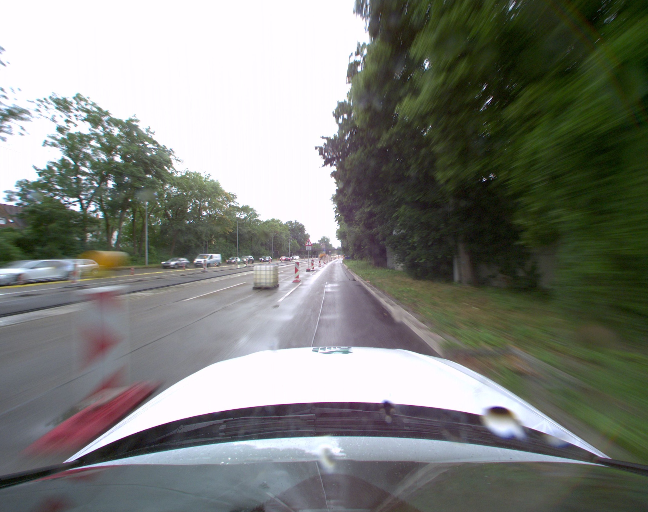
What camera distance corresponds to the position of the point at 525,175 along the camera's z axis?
5.01 meters

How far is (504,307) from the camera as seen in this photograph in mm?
5679

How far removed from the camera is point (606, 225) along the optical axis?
373 cm

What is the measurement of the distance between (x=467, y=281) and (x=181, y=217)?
4161 cm

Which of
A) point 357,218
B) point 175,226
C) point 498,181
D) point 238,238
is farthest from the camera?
point 238,238

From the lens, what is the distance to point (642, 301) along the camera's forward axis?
344cm

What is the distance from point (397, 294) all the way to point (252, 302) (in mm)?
5009

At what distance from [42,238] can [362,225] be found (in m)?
28.7

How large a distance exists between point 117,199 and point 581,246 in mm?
43053

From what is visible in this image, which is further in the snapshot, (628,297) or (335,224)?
(335,224)

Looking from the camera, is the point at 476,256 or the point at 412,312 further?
the point at 476,256

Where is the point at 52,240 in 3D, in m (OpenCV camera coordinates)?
(-25.08, -1.30, 22.01)

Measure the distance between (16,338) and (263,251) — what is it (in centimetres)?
7650

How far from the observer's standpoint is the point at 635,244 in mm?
3299

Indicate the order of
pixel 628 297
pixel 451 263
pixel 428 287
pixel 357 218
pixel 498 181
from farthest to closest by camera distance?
pixel 357 218
pixel 451 263
pixel 428 287
pixel 498 181
pixel 628 297

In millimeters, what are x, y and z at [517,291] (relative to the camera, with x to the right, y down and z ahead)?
(6544, 1261, 8400)

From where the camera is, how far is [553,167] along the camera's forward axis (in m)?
4.07

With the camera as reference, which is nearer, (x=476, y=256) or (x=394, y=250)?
(x=476, y=256)

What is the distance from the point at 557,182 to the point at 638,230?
133 centimetres

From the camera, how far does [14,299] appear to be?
9139 mm

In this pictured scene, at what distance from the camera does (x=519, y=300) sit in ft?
21.8

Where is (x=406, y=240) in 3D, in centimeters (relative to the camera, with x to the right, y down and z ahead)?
(368, -64, 1139)

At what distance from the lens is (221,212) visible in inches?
1919
